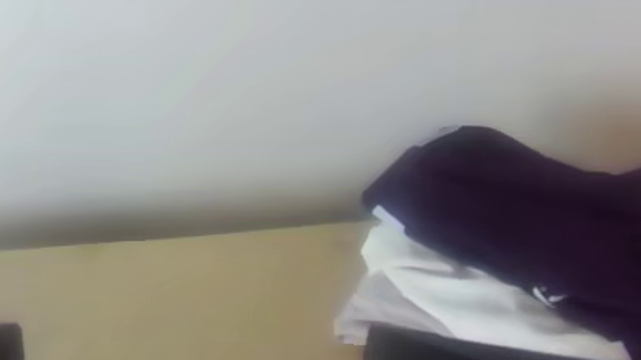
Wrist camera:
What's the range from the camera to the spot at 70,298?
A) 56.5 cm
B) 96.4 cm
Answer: A
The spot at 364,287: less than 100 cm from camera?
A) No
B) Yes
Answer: B
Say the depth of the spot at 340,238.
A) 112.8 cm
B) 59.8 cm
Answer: B
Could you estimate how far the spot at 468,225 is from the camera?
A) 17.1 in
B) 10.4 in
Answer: A
